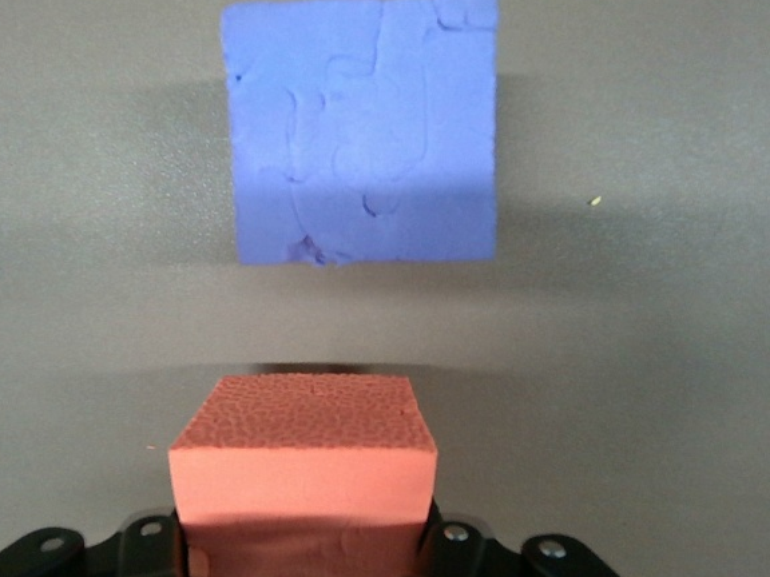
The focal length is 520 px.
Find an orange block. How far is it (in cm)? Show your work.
Position in the image: (302, 473)
Edges: (175, 498), (431, 498)
Size in the image = 431 - 175 = 256 px
True size ≈ 6.1 cm
Depth = focal length × true size / size in the image = 520 × 6.1 / 256 = 12.4 cm
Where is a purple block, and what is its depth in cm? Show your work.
Position in the image: (364, 96)
Edges: (231, 133), (493, 125)
Size in the image = √((493 - 231)² + (133 - 125)²) = 262 px
True size ≈ 5.9 cm
Depth = focal length × true size / size in the image = 520 × 5.9 / 262 = 11.7 cm
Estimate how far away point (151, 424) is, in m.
0.194
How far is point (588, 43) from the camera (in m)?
0.167
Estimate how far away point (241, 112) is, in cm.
11.5
